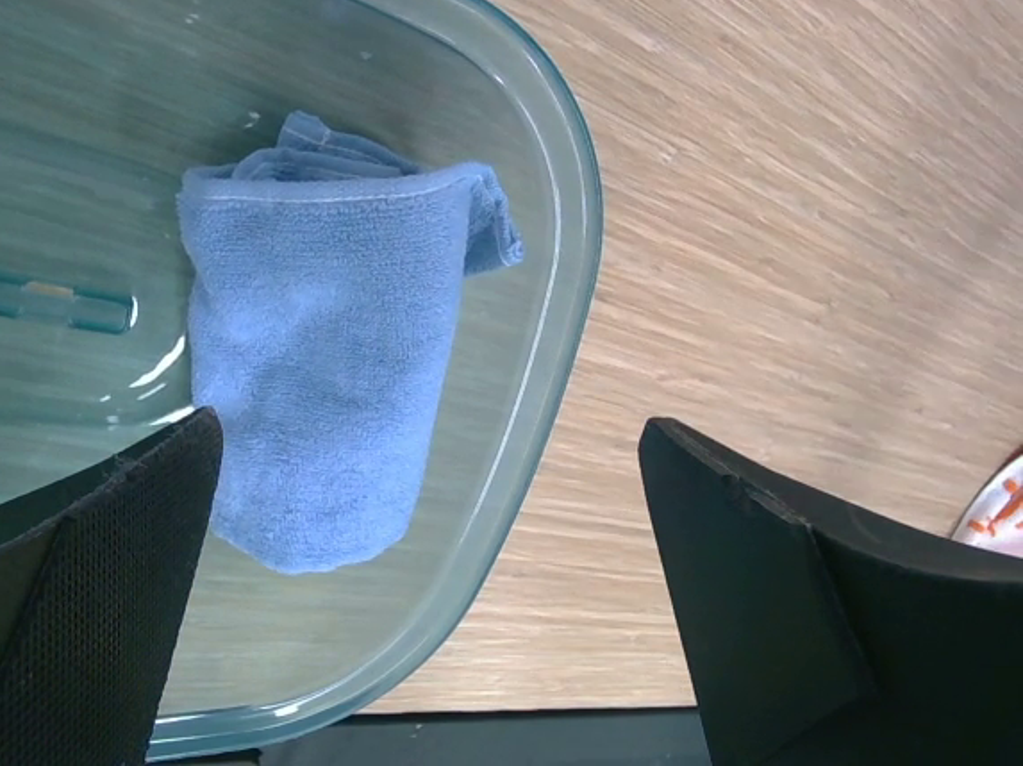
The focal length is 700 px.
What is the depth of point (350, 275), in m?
0.204
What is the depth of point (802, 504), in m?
0.094
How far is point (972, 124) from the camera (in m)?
0.386
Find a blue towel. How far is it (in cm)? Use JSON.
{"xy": [334, 252], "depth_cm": 20.0}
